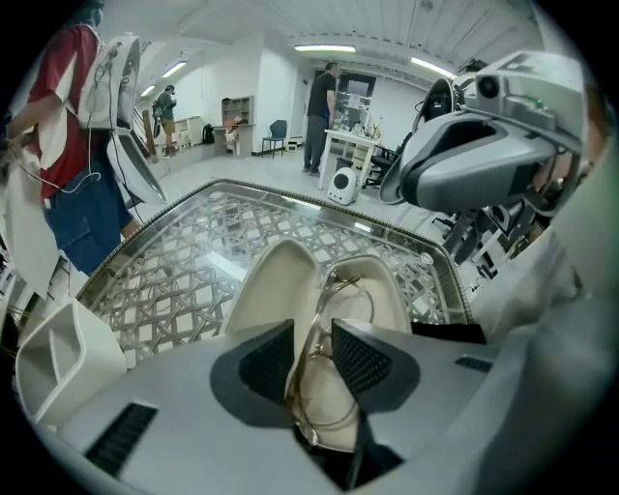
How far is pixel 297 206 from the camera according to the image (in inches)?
12.18

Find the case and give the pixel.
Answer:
(283,280)

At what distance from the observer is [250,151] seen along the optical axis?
8.908 ft

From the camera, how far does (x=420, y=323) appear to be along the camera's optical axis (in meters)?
0.160

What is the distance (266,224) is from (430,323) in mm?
316

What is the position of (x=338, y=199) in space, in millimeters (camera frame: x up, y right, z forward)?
(575, 341, 1638)

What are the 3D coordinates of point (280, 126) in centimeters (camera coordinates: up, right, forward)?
(263.1, -62.1, 254.2)

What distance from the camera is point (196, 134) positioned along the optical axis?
2486 millimetres

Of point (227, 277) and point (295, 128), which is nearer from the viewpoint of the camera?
point (227, 277)

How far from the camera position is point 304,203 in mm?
316

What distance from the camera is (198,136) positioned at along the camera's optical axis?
255.7 cm

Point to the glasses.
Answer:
(319, 328)

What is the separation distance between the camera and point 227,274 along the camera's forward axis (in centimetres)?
17.4

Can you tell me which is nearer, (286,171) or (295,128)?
(286,171)

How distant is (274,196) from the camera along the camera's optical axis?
32.1 centimetres

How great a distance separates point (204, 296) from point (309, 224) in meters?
0.208

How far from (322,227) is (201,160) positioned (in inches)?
146.67

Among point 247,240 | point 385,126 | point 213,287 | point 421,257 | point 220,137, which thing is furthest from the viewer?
point 385,126

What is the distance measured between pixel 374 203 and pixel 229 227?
2031 mm
